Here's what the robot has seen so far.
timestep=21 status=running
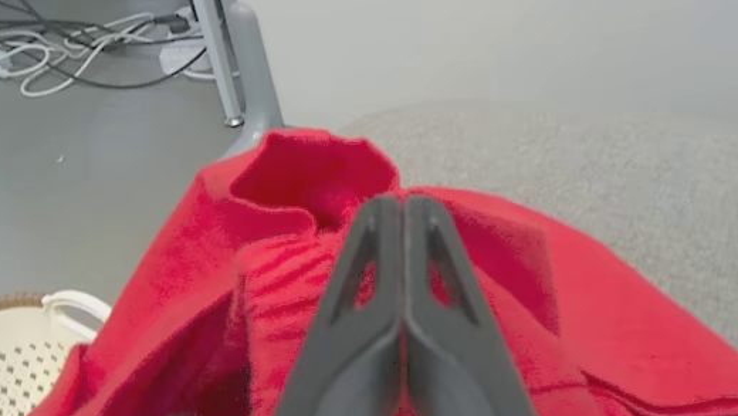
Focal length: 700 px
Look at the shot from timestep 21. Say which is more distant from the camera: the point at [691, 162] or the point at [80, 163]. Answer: the point at [80, 163]
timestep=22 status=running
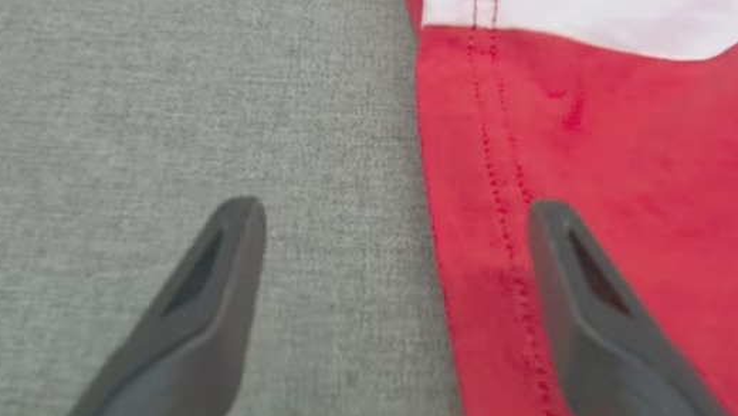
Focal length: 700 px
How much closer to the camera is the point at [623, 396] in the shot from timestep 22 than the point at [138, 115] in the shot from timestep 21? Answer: 43.4in
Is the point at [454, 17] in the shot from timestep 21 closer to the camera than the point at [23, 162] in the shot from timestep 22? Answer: no
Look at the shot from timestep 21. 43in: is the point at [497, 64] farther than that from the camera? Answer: no
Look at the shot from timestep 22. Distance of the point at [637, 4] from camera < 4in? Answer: no
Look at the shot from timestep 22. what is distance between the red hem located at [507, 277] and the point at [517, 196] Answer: 0.7in
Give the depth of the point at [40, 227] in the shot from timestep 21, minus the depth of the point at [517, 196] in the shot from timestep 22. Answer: 33.2in
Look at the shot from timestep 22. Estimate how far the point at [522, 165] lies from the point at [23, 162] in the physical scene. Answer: 4.2in
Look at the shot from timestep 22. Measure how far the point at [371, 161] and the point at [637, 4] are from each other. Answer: 3.1in
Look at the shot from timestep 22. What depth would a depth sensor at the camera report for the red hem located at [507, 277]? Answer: 5.1in
